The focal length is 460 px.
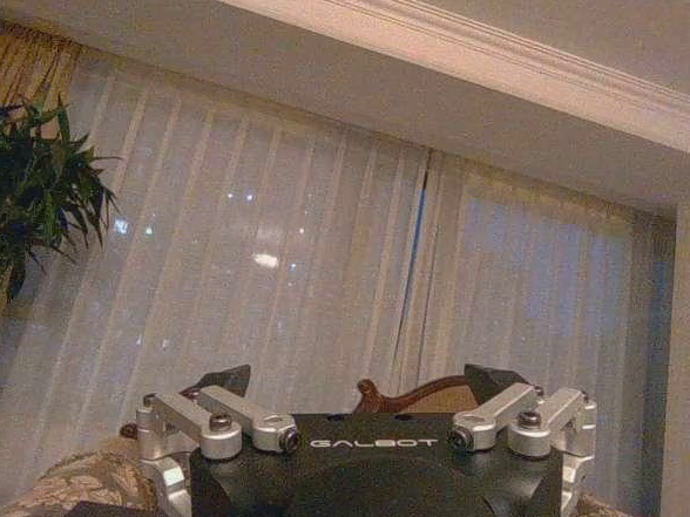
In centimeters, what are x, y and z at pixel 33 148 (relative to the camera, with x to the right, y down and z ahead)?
(-109.8, -38.9, 160.3)

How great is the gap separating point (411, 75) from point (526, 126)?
0.637m

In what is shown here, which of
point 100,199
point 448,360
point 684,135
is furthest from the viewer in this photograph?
point 448,360

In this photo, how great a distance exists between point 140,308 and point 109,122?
1.036 metres

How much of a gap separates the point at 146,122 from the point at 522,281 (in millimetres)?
2421

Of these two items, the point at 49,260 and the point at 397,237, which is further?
the point at 397,237

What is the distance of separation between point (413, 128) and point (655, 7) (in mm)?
1125

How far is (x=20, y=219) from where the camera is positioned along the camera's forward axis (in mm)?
1613

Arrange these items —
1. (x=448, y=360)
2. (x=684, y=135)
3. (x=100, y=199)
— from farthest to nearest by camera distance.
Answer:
1. (x=448, y=360)
2. (x=684, y=135)
3. (x=100, y=199)

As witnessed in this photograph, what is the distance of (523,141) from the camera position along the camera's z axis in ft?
7.836

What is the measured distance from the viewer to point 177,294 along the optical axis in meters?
2.426

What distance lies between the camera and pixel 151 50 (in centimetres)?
229.5

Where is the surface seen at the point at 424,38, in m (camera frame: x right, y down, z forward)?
(0.330, -0.922, 1.952)

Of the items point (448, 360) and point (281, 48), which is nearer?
point (281, 48)

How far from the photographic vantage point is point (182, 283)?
8.007 ft

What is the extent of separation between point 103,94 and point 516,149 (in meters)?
2.262

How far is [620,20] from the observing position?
1.810m

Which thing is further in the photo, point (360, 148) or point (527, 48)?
point (360, 148)

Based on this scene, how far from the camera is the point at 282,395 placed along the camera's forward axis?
2.470 metres

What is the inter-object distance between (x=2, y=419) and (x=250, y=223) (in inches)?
60.07

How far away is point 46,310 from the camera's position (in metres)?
2.266

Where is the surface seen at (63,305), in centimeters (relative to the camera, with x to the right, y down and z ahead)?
(-142.0, 23.8, 228.9)

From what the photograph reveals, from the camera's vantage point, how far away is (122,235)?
241.4cm
